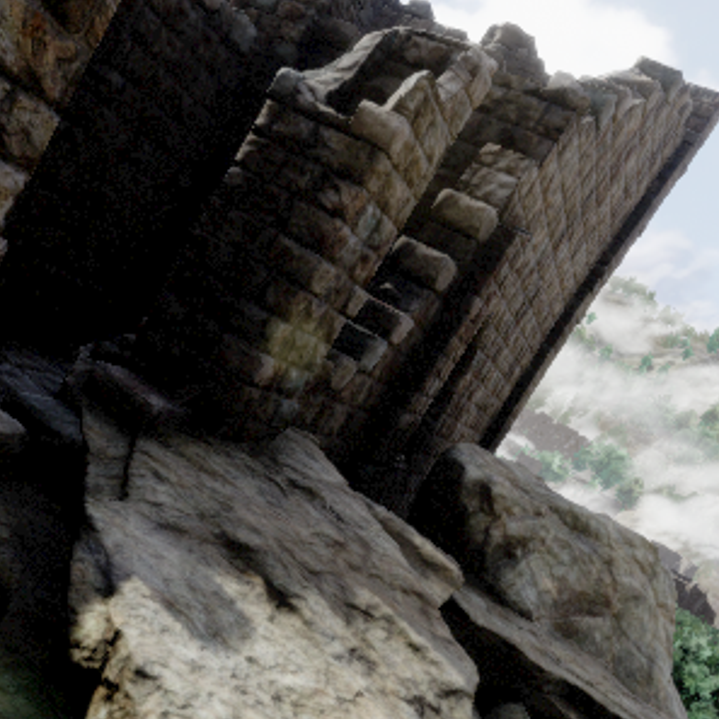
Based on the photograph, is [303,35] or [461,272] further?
[303,35]

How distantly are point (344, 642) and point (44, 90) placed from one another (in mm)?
3619

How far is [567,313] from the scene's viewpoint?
826 inches

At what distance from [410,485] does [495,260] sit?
659 cm

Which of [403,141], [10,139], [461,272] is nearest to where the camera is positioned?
[10,139]

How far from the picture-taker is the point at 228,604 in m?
4.31

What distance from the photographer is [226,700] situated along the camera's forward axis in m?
3.32

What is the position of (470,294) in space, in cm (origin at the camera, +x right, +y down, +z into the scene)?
(154, -90, 1202)

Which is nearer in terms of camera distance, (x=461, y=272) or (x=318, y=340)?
(x=318, y=340)

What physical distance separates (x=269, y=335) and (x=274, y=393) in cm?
80

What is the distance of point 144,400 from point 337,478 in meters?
2.49

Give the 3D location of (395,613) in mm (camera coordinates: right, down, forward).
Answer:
(245, 1865, 5604)

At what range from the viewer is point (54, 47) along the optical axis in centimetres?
357

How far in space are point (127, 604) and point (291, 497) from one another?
3142 millimetres

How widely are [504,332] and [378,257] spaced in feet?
30.4

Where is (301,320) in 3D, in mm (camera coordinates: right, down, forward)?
(-573, -333, 7252)

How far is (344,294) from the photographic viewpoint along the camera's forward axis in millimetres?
7783

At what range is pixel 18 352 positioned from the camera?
1052 cm

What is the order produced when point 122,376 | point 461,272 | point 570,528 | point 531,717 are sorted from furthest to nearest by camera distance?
1. point 570,528
2. point 461,272
3. point 531,717
4. point 122,376

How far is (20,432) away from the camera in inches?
200

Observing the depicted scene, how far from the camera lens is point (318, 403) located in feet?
31.6

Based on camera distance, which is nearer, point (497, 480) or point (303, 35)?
point (497, 480)

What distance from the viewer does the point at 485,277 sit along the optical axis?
12.0 meters
